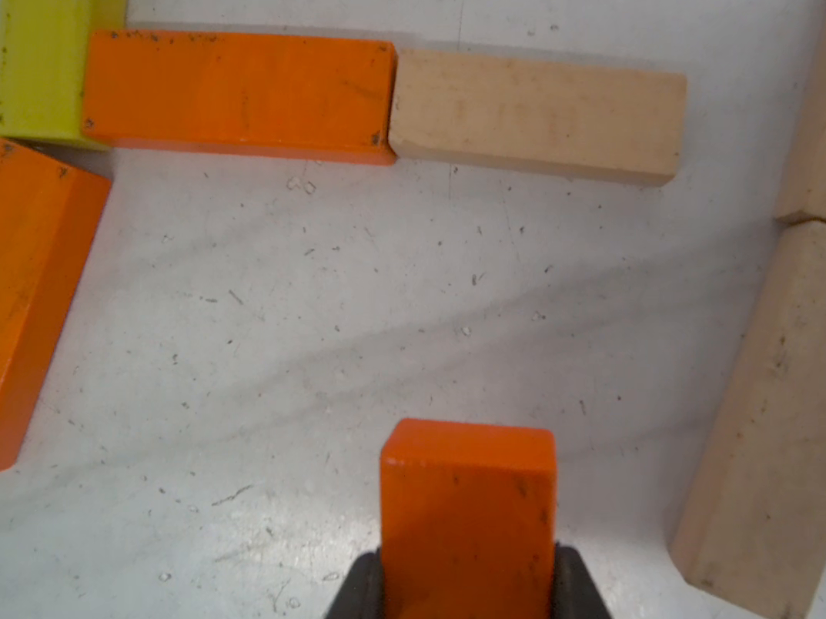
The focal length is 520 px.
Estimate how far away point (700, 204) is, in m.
0.14
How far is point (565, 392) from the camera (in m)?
0.14
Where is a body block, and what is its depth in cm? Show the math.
Location: (534, 115)
Edge pixels: (393, 99), (683, 131)
Span in the image = √((683 - 393)² + (131 - 99)²) = 292 px
Actual span ≈ 7.6 cm
Depth = focal length · actual span / span in the image = 520 · 7.6 / 292 = 13.5 cm
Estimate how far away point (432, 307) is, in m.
0.15
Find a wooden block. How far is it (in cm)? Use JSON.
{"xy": [804, 415], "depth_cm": 12.5}
